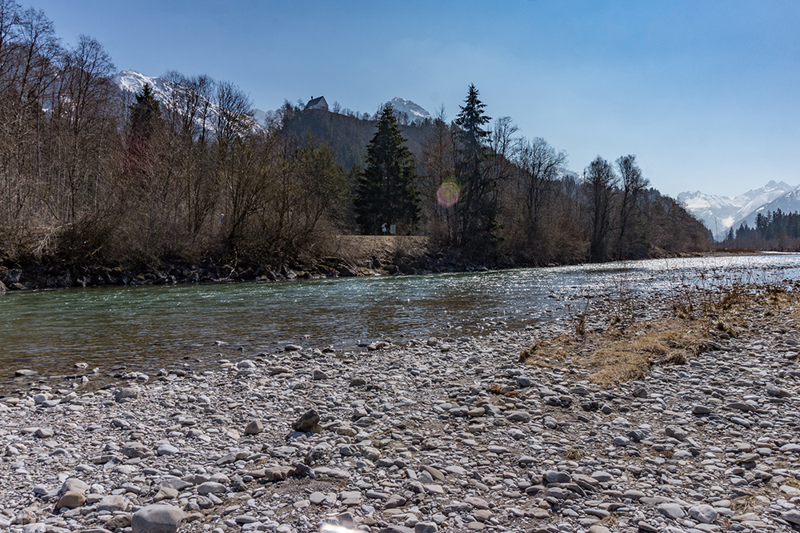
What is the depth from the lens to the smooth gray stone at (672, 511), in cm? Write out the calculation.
Edges: (656, 508), (685, 512)
Real size parallel to the image plane ≈ 19.5 cm
Apparent size = √((685 − 656)² + (512 − 508)²) = 29 px
Focal length ≈ 430 px
Depth = focal length × real size / apparent size = 430 × 19.5 / 29 = 289.1 cm
